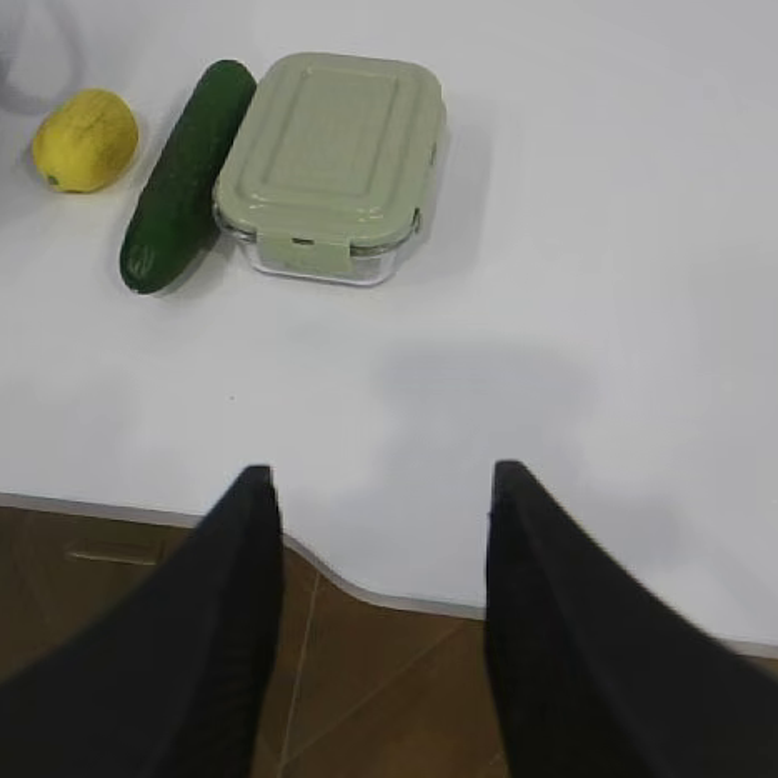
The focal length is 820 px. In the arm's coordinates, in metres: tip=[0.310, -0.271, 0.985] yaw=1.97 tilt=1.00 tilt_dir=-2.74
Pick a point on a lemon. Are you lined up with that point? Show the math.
Lemon: at (85, 140)
Going straight down, the gripper lands at: (375, 741)
Gap right in the image ≈ -0.158 m
Gap up in the image ≈ 0.309 m
Image right, in the arm's axes = (cos(yaw), sin(yaw)) = (cos(1.97), sin(1.97)) = (-0.389, 0.921)
Image up, in the arm's axes = (-sin(yaw), cos(yaw)) = (-0.921, -0.389)
Move = gap right * image right + gap up * image up = -0.158 * (-0.389, 0.921) + 0.309 * (-0.921, -0.389) = (-0.223, -0.266) m
Target = tip + move = (0.310, -0.271) + (-0.223, -0.266) = (0.087, -0.537) m
Length of the move = sqrt((-0.223)^2 + (-0.266)^2) = 0.347 m
Lined up (within 0.02 m)? 0.347 >= 0.02, so no
